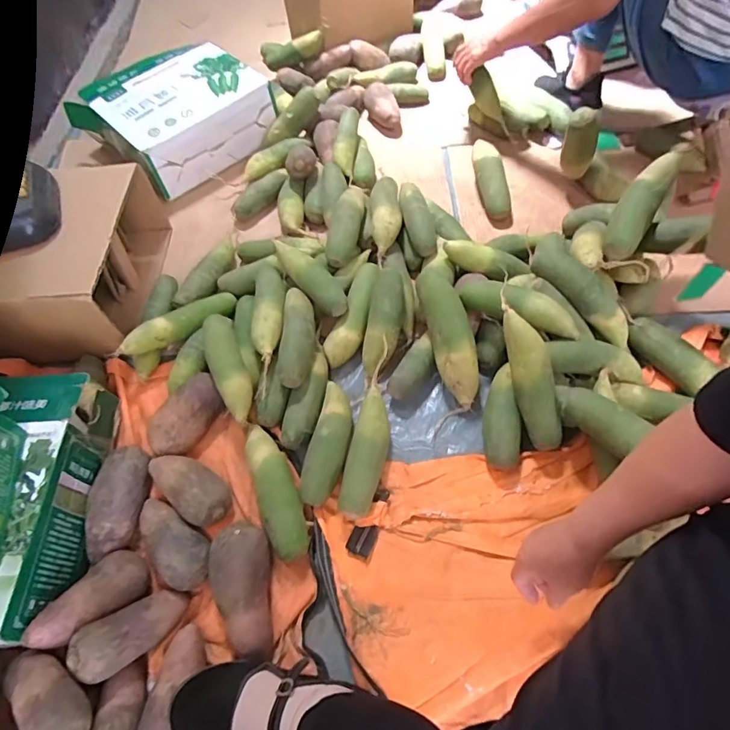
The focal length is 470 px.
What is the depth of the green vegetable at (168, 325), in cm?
86.4
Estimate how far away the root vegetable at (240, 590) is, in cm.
62.3
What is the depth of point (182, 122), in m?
1.099
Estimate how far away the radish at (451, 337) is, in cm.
75.6
